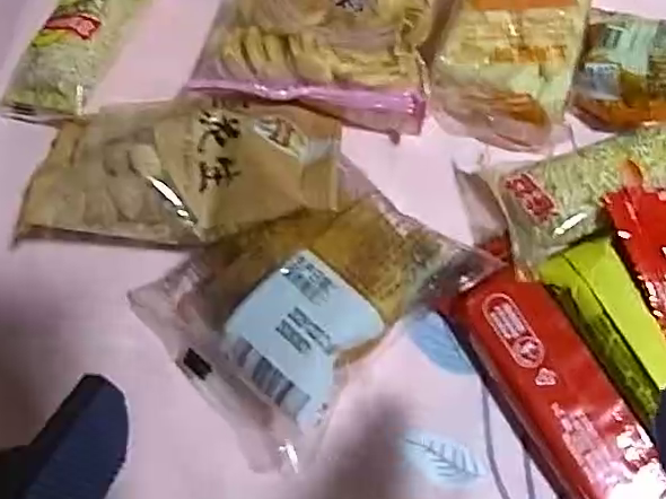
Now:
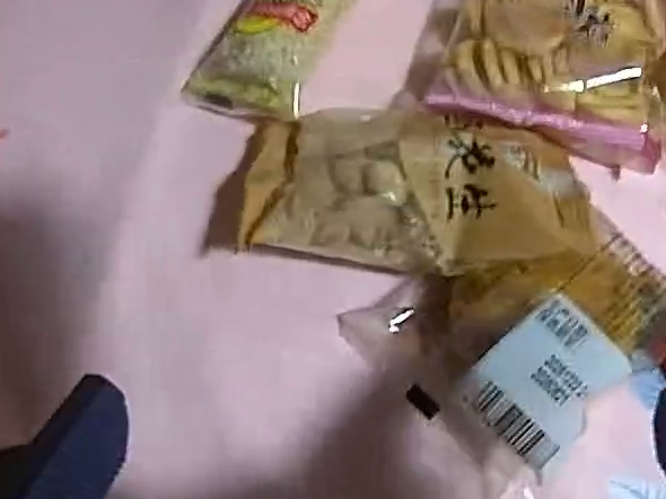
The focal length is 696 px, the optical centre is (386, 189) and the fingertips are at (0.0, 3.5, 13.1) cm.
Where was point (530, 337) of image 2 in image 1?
[275, 292]
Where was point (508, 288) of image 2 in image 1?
[259, 250]
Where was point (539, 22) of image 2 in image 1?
[301, 2]
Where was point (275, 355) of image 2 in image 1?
[75, 332]
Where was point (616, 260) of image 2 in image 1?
[370, 216]
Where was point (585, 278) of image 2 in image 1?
[332, 234]
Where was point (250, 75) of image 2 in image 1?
[43, 83]
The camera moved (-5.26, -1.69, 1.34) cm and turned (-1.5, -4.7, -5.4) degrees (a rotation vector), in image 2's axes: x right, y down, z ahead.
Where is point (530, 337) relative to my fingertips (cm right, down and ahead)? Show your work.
In image 1: (275, 292)
Lens distortion: small
Without the rotation = (275, 292) rotated by (1.5, 4.7, 5.4) degrees = (325, 264)
Shift in x = 325 - 530 = -205 px
Pixels from centre = 325 - 386 = -61 px
Depth = (focal length * move right - pixels from centre * move ahead) / shift = (696 * (-5.26) - (-61) * 1.34) / (-205) = (-3660.96 - (-81.74)) / (-205) = -3579.22 / (-205) = 17.5 cm
Right of the camera: about 3.8 cm
Down from the camera: about 3.8 cm
From the fingertips = (right, down, depth) - fingertips = (3.8, 3.8, 17.5) - (0.0, 3.5, 13.1) = (3.8, 0.3, 4.4) cm
Between the fingers? no
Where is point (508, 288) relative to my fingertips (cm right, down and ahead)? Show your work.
In image 1: (259, 250)
Lens distortion: small
Without the rotation = (259, 250) rotated by (1.5, 4.7, 5.4) degrees = (313, 222)
Shift in x = 313 - 508 = -195 px
Pixels from centre = 313 - 386 = -73 px
Depth = (focal length * move right - pixels from centre * move ahead) / shift = (696 * (-5.26) - (-73) * 1.34) / (-195) = (-3660.96 - (-97.82)) / (-195) = -3563.14 / (-195) = 18.3 cm
Right of the camera = (x - centre x) * depth / focal length = (508 - 386) * 18.3 / 696 = 3.2 cm
Down from the camera = (y - centre y) * depth / focal length = (288 - 189) * 18.3 / 696 = 2.6 cm
From the fingertips = (right, down, depth) - fingertips = (3.2, 2.6, 18.3) - (0.0, 3.5, 13.1) = (3.2, -0.9, 5.2) cm
Between the fingers? no
